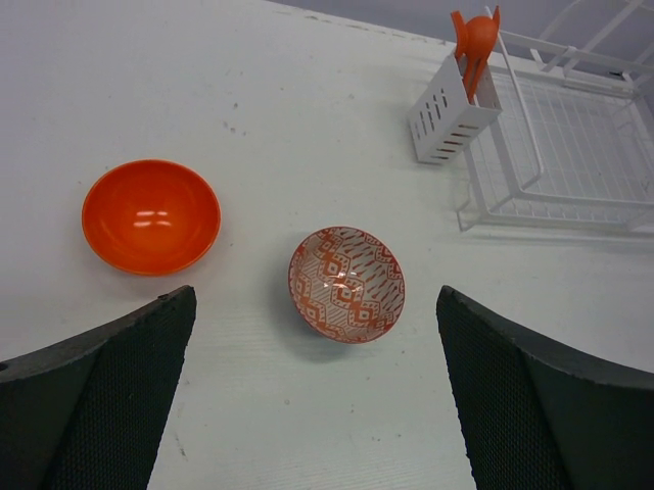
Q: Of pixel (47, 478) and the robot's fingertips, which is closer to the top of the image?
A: the robot's fingertips
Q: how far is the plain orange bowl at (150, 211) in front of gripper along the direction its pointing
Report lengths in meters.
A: 0.195 meters
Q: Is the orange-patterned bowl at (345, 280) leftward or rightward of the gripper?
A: right
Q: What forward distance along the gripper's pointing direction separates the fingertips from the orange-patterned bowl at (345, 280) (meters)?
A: 0.179 meters
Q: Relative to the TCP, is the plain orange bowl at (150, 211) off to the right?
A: no
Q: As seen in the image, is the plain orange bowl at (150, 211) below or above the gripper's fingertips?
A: above
